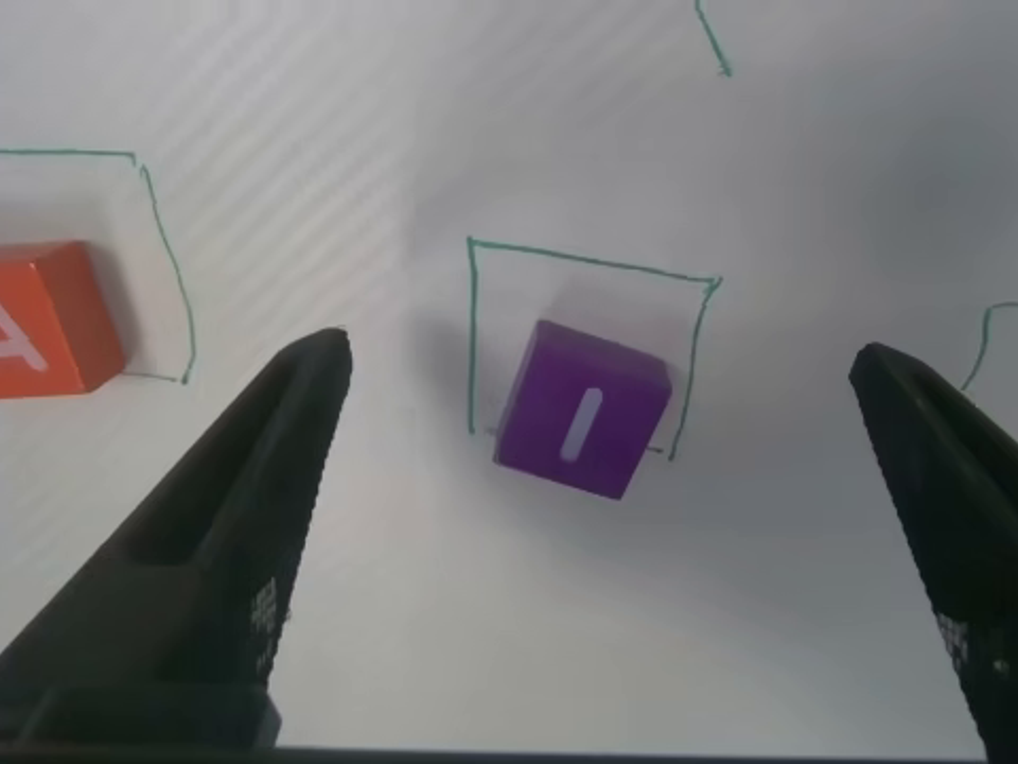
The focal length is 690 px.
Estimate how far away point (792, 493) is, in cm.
16.7
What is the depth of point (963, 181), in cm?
13.5
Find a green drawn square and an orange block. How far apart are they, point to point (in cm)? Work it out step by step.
Green drawn square: at (478, 245), depth ≈ 14.3 cm
Orange block: at (7, 300), depth ≈ 13.4 cm
Offset in the image plane ≈ 9.3 cm
Depth offset = 14.3 - 13.4 = 0.9 cm
Total distance = sqrt(offset in the image plane^2 + depth offset^2) = sqrt(9.3^2 + 0.9^2) = 9.3 cm
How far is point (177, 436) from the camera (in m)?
0.16
